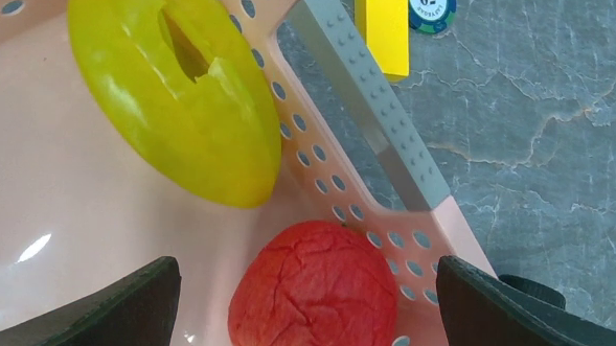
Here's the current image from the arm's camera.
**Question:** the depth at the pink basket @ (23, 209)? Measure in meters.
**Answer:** 0.174 m

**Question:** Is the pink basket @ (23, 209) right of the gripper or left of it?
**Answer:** left

